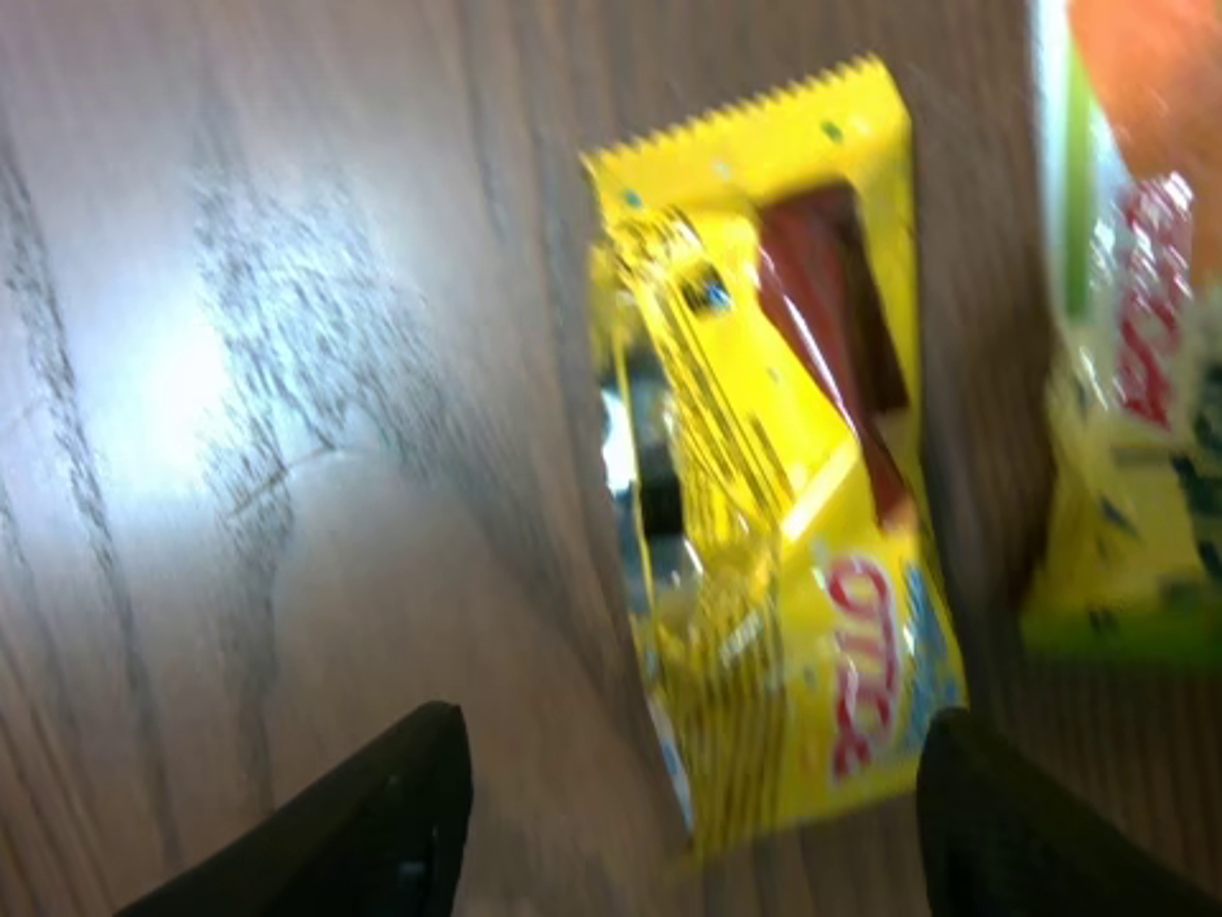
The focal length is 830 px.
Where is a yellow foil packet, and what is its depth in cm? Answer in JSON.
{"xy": [759, 459], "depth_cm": 11.5}
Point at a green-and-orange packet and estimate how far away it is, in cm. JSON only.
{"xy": [1205, 383], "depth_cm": 11.5}
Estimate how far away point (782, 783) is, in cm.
12.2
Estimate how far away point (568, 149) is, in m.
0.129
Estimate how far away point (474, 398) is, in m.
0.134
